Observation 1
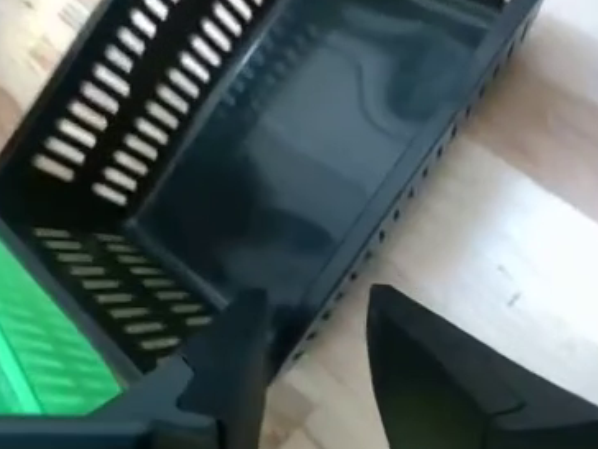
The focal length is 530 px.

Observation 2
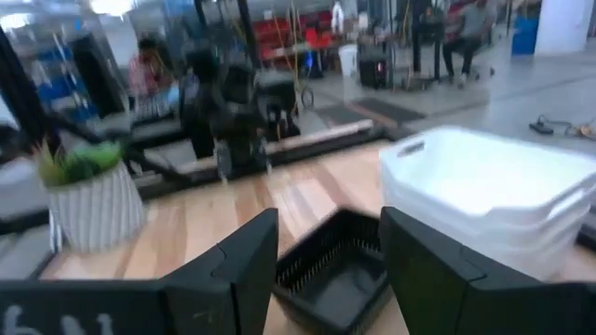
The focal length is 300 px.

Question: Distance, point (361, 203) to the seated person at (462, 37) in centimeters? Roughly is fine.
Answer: 428 cm

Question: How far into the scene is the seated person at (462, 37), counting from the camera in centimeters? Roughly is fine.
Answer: 391 cm

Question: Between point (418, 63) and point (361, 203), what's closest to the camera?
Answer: point (361, 203)

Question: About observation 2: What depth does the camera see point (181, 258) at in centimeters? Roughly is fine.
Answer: 48 cm

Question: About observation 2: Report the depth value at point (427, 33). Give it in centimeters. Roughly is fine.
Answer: 402 cm

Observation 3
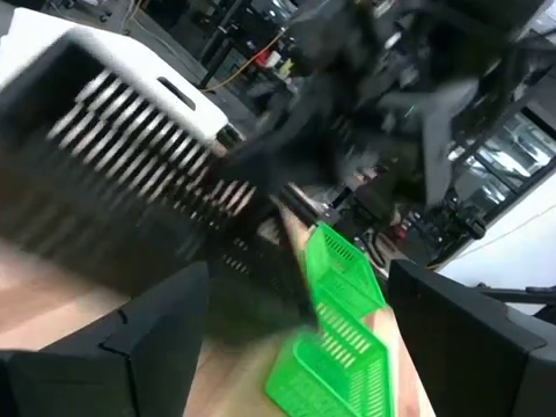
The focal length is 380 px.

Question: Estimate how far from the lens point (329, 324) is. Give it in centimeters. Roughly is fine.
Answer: 43 cm

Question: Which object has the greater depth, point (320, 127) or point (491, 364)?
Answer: point (320, 127)

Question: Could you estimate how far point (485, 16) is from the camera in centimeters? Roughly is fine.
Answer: 22 cm

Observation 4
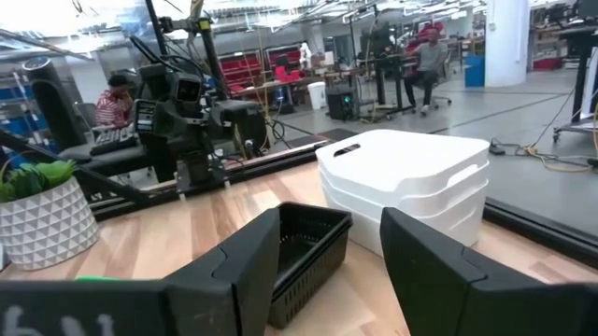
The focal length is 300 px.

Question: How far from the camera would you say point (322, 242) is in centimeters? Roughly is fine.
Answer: 35 cm

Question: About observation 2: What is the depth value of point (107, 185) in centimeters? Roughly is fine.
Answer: 53 cm

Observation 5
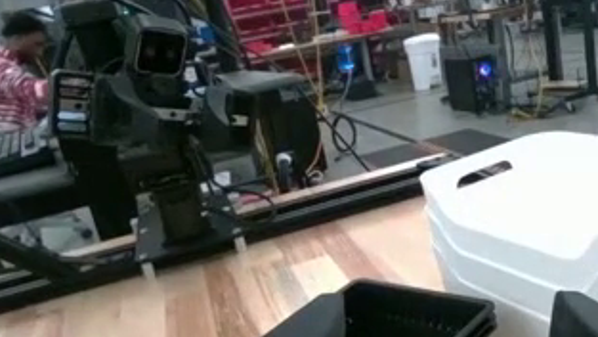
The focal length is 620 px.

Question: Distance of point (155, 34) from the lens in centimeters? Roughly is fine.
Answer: 60 cm

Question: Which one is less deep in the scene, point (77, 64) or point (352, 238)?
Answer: point (77, 64)

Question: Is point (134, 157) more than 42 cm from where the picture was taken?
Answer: yes

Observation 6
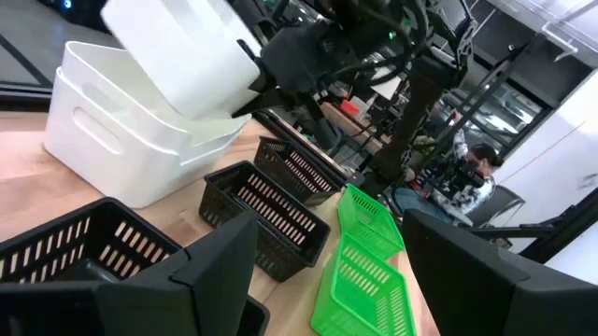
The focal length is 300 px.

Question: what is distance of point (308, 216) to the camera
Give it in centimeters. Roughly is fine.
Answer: 40 cm

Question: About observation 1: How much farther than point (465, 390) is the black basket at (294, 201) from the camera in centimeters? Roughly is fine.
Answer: 12 cm

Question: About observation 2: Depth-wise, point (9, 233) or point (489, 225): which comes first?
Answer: point (489, 225)

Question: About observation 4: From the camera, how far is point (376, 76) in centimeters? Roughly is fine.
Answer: 439 cm

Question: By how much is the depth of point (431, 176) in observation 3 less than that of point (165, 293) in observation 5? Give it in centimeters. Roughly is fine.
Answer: 47 cm

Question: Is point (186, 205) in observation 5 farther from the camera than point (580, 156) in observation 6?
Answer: no

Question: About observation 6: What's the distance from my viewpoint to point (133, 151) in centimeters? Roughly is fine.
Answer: 27 cm

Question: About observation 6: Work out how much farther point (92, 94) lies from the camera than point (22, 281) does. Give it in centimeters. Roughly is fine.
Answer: 7 cm

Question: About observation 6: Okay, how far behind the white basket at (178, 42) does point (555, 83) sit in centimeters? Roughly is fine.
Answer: 294 cm

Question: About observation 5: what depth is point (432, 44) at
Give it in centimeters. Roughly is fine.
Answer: 451 cm

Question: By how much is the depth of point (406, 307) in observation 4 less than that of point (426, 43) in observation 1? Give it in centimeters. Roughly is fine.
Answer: 10 cm

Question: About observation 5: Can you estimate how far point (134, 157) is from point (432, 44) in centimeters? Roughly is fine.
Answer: 407 cm

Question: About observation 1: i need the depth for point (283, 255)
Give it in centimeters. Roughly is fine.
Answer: 18 cm

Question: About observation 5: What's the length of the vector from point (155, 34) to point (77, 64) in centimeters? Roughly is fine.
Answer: 8 cm

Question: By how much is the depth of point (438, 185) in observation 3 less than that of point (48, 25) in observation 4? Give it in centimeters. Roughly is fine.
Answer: 335 cm

